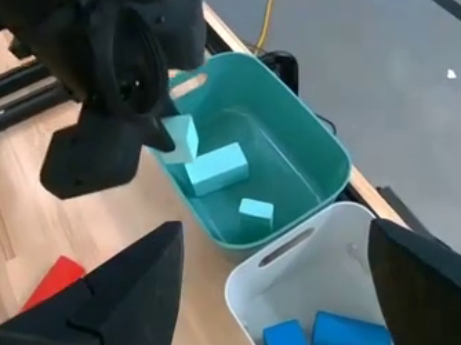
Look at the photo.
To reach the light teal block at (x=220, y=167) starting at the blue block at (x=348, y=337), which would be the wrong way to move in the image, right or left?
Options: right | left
right

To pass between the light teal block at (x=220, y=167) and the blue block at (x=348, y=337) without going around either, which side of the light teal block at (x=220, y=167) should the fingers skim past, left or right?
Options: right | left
right

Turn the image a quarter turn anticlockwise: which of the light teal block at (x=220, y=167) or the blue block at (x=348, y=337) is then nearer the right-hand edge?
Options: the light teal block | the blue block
the blue block

